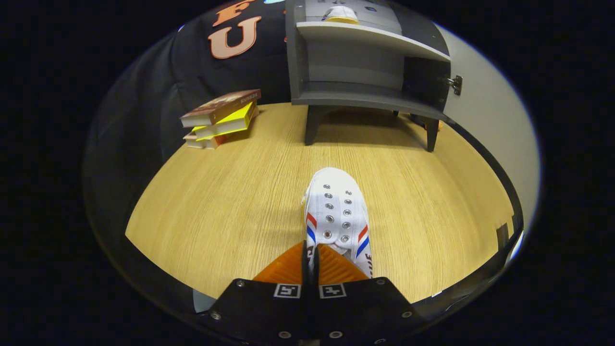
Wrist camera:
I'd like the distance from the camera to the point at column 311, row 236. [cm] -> Somewhere near 13.8cm.
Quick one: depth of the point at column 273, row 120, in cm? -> Close to 41.8cm.
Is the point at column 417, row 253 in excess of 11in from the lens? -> no
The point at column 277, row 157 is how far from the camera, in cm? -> The camera is 29.5cm from the point at column 277, row 157.
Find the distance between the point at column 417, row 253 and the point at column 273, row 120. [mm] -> Around 477mm.
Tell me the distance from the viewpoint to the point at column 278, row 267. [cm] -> Roughly 9.6cm from the viewpoint.
